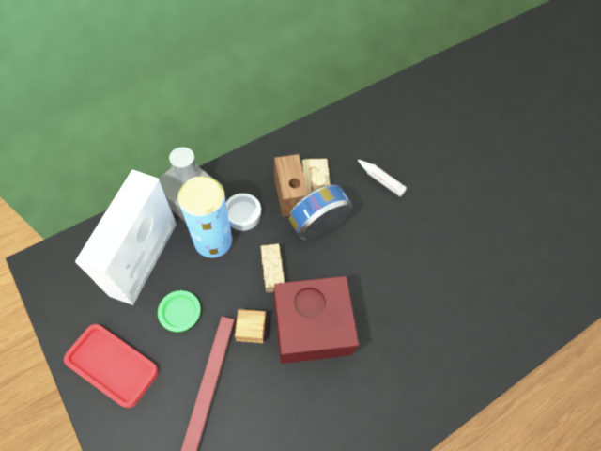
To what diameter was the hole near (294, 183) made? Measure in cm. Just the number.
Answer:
1.7
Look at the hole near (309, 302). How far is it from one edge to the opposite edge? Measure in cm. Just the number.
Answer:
3.9
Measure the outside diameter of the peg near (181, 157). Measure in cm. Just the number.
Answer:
3.2
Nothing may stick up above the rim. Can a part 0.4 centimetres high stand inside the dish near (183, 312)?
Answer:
Yes
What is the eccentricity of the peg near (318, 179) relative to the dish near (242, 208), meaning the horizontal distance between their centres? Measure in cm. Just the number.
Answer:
11.5
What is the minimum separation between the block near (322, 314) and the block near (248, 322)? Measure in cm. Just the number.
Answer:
1.3
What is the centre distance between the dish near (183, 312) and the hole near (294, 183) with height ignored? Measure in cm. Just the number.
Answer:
22.7
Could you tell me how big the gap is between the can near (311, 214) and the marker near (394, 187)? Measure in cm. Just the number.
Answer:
7.9
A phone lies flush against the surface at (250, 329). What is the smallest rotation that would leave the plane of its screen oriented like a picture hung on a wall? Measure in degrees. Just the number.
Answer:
90
